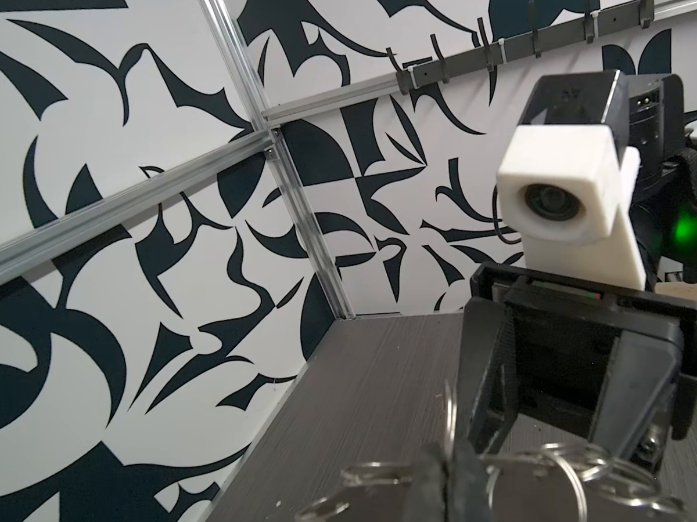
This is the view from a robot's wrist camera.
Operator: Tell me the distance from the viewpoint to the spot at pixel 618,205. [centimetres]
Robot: 10.2 cm.
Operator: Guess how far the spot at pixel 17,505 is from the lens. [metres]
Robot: 0.524 m.
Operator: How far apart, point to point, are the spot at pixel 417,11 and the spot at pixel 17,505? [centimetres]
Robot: 78.0 cm.
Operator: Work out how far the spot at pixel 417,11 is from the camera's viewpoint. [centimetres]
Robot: 62.1 cm.
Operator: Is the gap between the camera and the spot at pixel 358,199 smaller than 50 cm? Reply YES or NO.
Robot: NO.
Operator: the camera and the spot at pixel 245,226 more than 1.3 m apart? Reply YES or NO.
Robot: NO.
